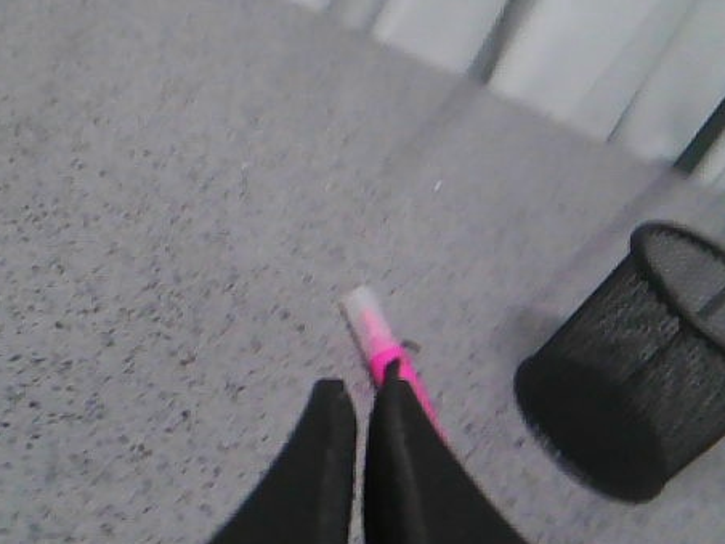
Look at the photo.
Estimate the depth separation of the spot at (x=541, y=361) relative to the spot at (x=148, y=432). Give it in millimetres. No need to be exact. 101
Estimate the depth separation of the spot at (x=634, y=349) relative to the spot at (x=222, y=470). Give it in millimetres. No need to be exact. 46
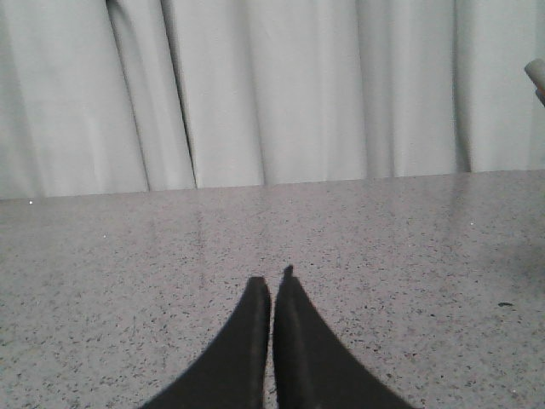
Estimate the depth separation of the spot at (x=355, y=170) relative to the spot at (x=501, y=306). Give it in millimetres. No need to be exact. 328
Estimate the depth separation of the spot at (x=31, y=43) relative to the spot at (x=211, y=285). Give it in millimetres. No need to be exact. 228
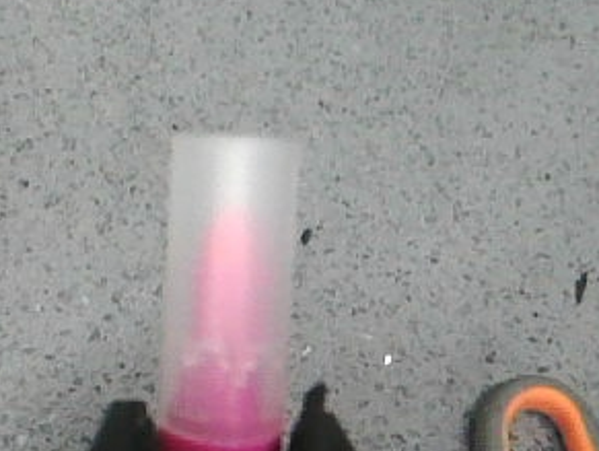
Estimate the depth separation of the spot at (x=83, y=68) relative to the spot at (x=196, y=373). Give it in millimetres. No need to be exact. 216
